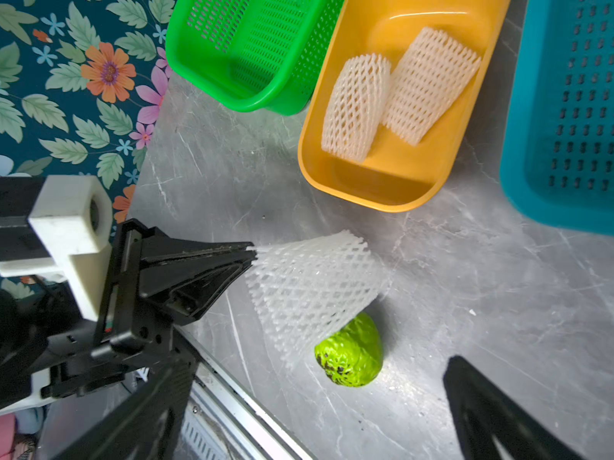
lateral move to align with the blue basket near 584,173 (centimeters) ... 24.0 to the right
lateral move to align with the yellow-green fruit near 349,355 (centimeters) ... 3.6 to the right
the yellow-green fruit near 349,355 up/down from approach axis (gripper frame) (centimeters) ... 12.6 down
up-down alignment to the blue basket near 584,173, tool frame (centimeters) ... 2.4 up
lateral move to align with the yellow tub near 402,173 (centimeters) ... 10.6 to the right
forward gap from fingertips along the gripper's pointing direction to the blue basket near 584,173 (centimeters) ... 16.2
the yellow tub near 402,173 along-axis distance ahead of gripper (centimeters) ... 23.3
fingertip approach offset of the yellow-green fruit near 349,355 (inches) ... 4.1
